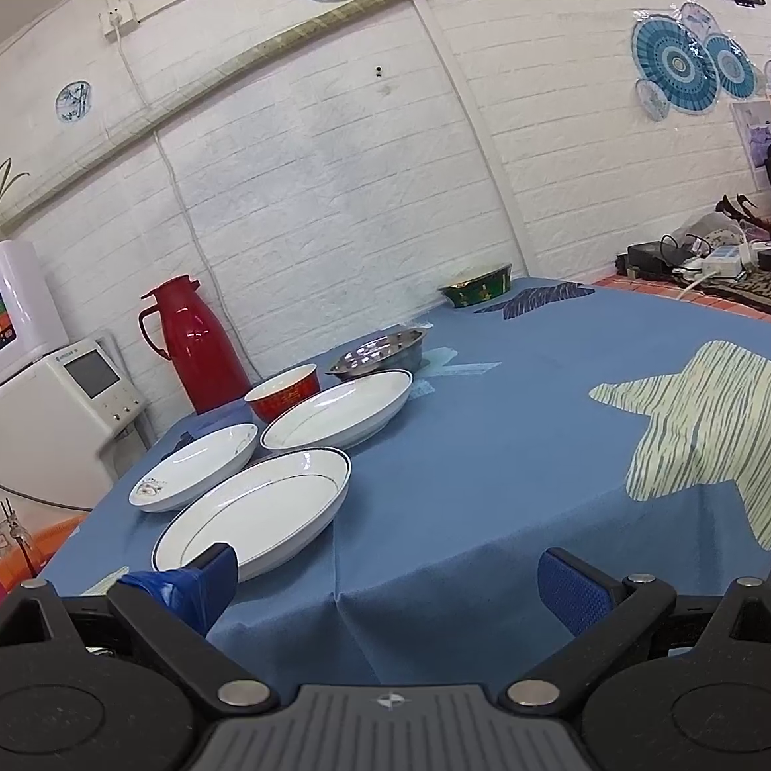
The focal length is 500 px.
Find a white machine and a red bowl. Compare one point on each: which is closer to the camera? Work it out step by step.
White machine: at (56, 435), depth ~ 86.0 cm
Red bowl: at (302, 381), depth ~ 62.2 cm
Depths: 62.2 < 86.0
Answer: red bowl
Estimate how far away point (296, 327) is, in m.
1.090
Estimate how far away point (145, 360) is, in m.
1.072
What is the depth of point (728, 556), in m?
0.273
